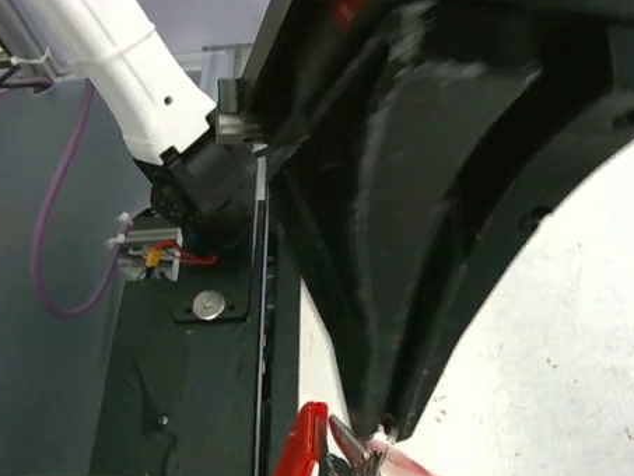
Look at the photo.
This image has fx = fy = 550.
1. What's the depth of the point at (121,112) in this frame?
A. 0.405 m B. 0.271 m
A
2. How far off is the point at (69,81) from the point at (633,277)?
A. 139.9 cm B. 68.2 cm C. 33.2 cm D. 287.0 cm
B
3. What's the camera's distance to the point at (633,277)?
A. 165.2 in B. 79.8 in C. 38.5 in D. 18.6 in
D
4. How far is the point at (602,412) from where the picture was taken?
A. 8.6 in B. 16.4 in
B
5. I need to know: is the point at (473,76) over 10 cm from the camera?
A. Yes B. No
B
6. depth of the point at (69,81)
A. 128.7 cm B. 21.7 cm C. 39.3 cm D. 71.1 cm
D
